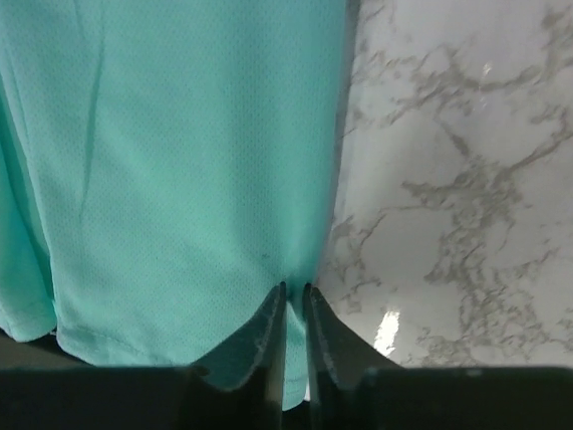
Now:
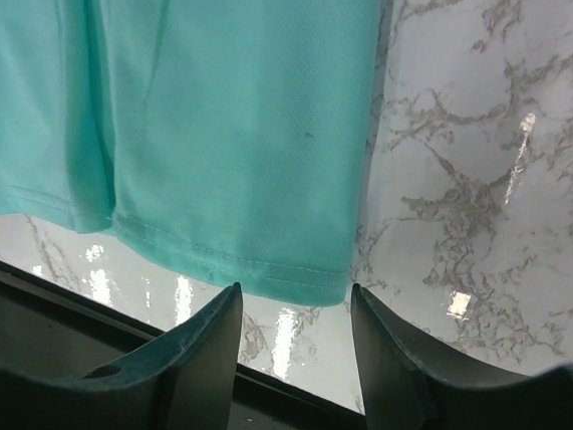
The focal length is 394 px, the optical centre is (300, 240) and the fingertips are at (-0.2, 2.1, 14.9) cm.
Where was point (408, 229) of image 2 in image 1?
[410, 219]
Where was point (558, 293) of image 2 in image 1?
out of view
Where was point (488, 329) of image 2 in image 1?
[495, 327]
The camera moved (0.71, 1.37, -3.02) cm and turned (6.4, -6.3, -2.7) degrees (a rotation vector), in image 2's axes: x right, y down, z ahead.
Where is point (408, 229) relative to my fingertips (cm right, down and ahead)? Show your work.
Match in image 1: (410, 219)
Lens distortion: small
Without the rotation = (410, 219) rotated by (-6.4, 6.3, 2.7) degrees = (458, 270)
Shift in x = 458 - 408 = 50 px
Pixels from centre = 458 - 300 = 158 px
Depth = (focal length * move right - pixels from centre * move ahead) / shift = (394 * 0.71 - 158 * (-3.02)) / 50 = (279.74 - (-477.16)) / 50 = 756.9 / 50 = 15.1 cm
Right of the camera = (x - centre x) * depth / focal length = (408 - 300) * 15.1 / 394 = 4.1 cm
Down from the camera = (y - centre y) * depth / focal length = (229 - 240) * 15.1 / 394 = -0.4 cm
From the fingertips = (right, down, depth) - fingertips = (4.1, -0.4, 15.1) - (-0.2, 2.1, 14.9) = (4.3, -2.5, 0.2) cm
Between the fingers? no
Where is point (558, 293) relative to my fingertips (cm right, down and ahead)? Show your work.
Match in image 1: out of view, so can't triangulate
Depth by eye: about 14.0 cm
Right of the camera = (x - centre x) * depth / focal length = (558 - 300) * 14.0 / 394 = 9.2 cm
Down from the camera = (y - centre y) * depth / focal length = (293 - 240) * 14.0 / 394 = 1.9 cm
From the fingertips = (right, down, depth) - fingertips = (9.2, 1.9, 14.0) - (-0.2, 2.1, 14.9) = (9.4, -0.2, -0.9) cm
Between the fingers? no
